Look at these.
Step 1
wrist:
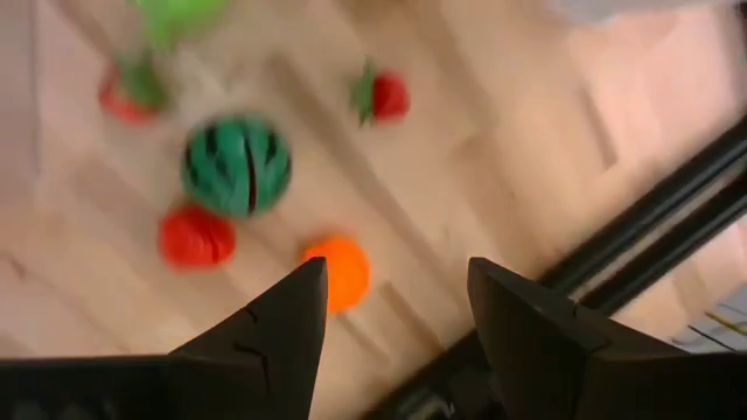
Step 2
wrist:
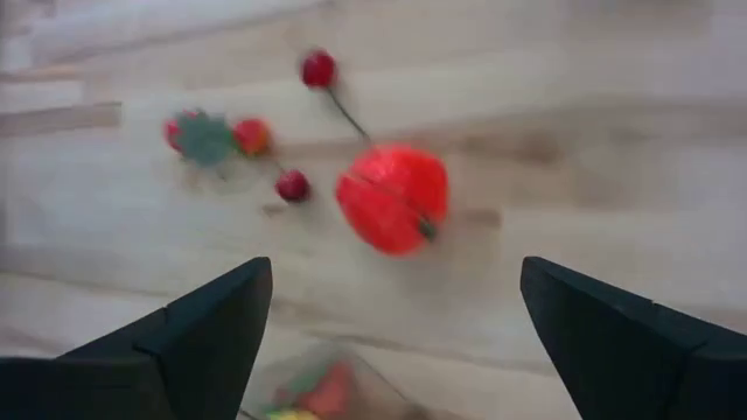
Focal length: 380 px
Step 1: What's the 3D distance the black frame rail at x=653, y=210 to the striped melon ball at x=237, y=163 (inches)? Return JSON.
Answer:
{"result_in": 13.9}
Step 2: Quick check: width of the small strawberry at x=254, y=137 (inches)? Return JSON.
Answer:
{"result_in": 0.9}
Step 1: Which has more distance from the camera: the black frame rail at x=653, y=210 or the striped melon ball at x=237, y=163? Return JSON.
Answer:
{"result": "black frame rail"}
